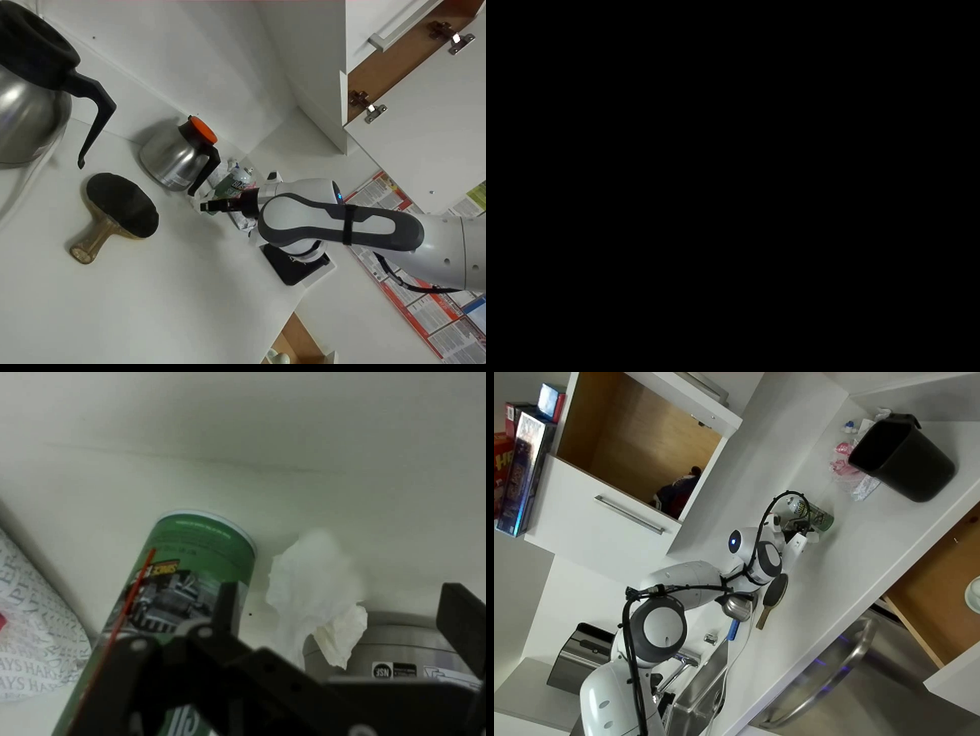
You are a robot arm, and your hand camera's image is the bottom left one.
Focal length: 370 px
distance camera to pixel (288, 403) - 13.9 cm.
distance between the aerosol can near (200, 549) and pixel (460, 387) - 13.1 cm.
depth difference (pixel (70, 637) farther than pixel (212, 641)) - 22.7 cm.
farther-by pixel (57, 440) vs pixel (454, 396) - 6.6 cm.
